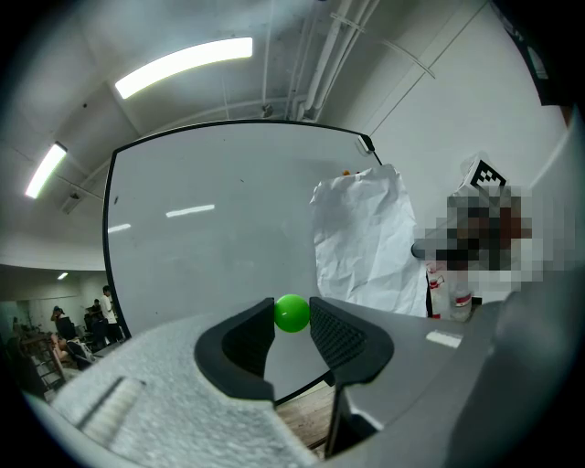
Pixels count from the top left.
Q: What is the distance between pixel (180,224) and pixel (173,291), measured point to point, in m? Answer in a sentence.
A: As the crow flies, pixel (180,224) to pixel (173,291) is 0.159 m.
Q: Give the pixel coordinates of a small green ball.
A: (291,313)
